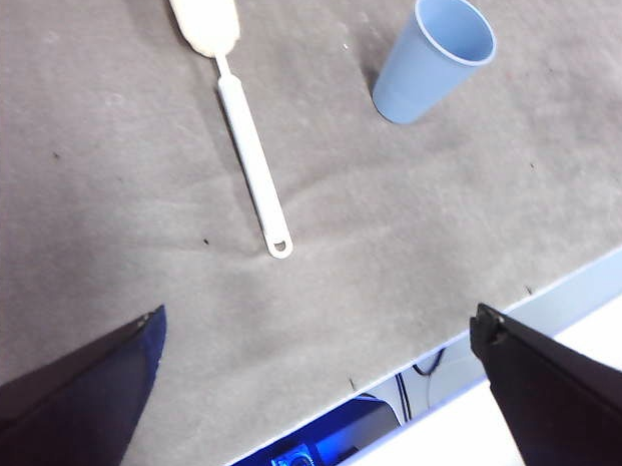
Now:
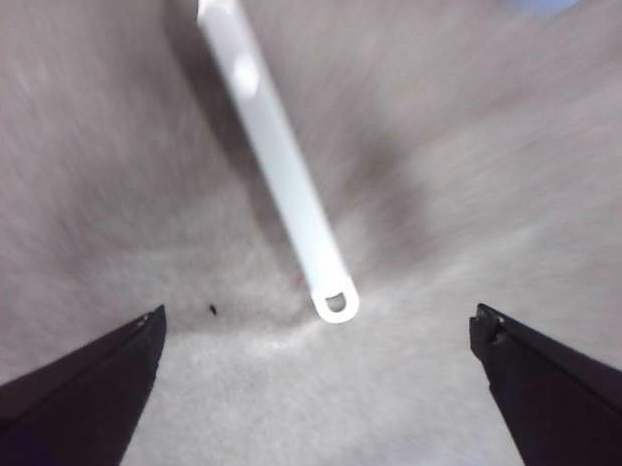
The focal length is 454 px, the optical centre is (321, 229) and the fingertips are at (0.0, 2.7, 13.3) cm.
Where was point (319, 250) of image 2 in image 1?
[273, 216]
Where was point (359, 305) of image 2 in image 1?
[292, 250]
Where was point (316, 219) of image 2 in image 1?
[272, 198]
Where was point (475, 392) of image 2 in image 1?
[356, 311]
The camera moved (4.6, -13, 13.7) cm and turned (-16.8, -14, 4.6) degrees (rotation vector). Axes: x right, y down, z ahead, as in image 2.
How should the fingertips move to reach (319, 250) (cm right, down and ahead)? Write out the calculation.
In image 1: (273, 216)
Lens distortion: small
With the camera's turn undone = (273, 216) rotated by (16.8, 14, -4.6) degrees = (379, 76)
Shift in y = 76 - 250 = -174 px
Pixels from centre = 76 - 229 = -153 px
Depth = (focal length * move down - pixels from centre * move ahead) / shift = (454 * (-13) - (-153) * 13.7) / (-174) = (-5902 - (-2096.1)) / (-174) = -3805.9 / (-174) = 21.9 cm
Right of the camera = (x - centre x) * depth / focal length = (319 - 321) * 21.9 / 454 = -0.1 cm
Down from the camera = (y - centre y) * depth / focal length = (250 - 229) * 21.9 / 454 = 1.0 cm
From the fingertips = (right, down, depth) - fingertips = (-0.1, 1.0, 21.9) - (0.0, 2.7, 13.3) = (-0.1, -1.7, 8.6) cm
Would closing now pinch that exact spot? no
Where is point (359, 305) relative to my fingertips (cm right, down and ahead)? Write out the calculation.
In image 1: (292, 250)
Lens distortion: small
With the camera's turn undone = (292, 250) rotated by (16.8, 14, -4.6) degrees = (402, 111)
Shift in y = 111 - 305 = -194 px
Pixels from centre = 111 - 229 = -118 px
Depth = (focal length * move down - pixels from centre * move ahead) / shift = (454 * (-13) - (-118) * 13.7) / (-194) = (-5902 - (-1616.6)) / (-194) = -4285.4 / (-194) = 22.1 cm
Right of the camera = (x - centre x) * depth / focal length = (359 - 321) * 22.1 / 454 = 1.8 cm
Down from the camera = (y - centre y) * depth / focal length = (305 - 229) * 22.1 / 454 = 3.7 cm
From the fingertips = (right, down, depth) - fingertips = (1.8, 3.7, 22.1) - (0.0, 2.7, 13.3) = (1.8, 1.0, 8.8) cm
Would closing now pinch that exact spot? no
